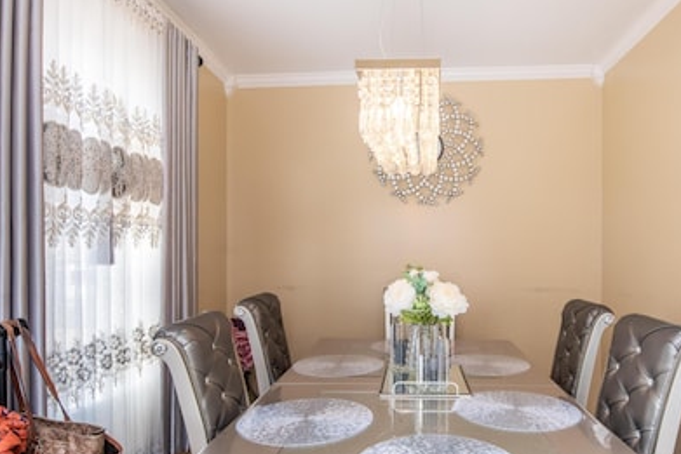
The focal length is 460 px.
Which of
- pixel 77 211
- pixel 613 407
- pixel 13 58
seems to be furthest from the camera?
pixel 77 211

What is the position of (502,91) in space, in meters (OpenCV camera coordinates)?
(1.15, -0.95, 3.15)

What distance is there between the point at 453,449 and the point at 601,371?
2430 mm

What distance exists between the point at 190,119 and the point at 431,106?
5.05ft

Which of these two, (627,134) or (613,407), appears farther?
(627,134)

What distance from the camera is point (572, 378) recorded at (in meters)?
1.80

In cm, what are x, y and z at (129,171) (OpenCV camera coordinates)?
(-90, -24, 223)

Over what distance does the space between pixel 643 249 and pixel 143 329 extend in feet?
8.72

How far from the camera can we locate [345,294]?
3.30 m

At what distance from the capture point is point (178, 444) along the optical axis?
2.58 m

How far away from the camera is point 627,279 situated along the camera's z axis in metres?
2.56

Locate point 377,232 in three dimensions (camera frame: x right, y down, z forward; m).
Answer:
(0.28, 0.05, 3.27)

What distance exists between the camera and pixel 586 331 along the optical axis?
180cm

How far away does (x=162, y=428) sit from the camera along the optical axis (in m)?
2.44

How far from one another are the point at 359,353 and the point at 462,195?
152cm

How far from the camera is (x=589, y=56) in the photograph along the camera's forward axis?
288 centimetres

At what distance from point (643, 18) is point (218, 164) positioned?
109 inches

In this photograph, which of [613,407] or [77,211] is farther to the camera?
[77,211]

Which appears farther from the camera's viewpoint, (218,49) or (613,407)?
(218,49)

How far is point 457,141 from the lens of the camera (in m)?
3.17

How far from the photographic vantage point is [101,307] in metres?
2.06

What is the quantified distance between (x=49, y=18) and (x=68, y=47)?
0.34 ft

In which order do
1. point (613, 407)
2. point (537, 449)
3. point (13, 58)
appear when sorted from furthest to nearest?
1. point (13, 58)
2. point (613, 407)
3. point (537, 449)
